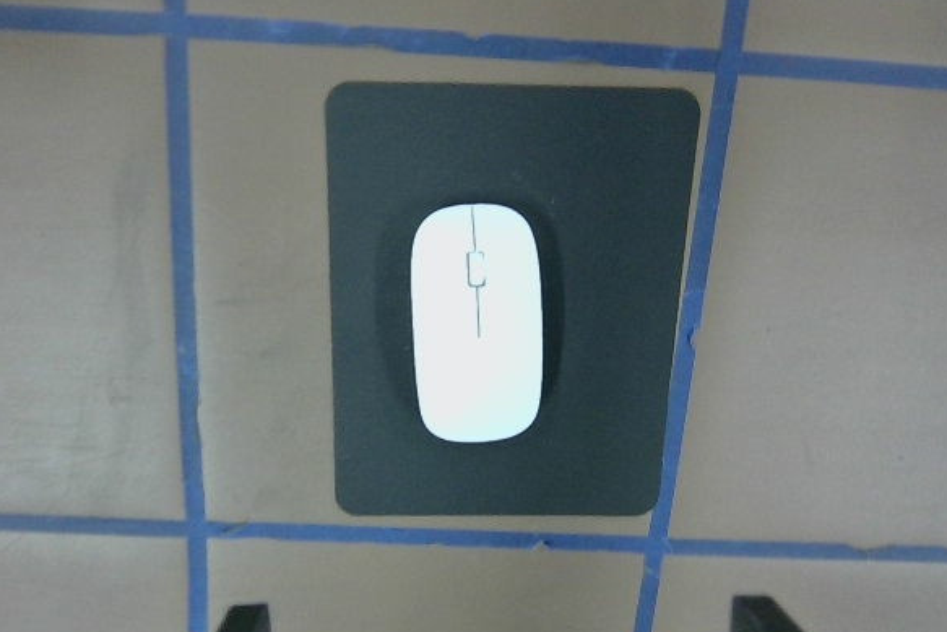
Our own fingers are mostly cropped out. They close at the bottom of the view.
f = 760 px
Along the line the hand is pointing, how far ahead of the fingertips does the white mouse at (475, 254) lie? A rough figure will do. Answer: ~0.18 m
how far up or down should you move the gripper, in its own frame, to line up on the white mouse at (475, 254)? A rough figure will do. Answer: 0.08 m up
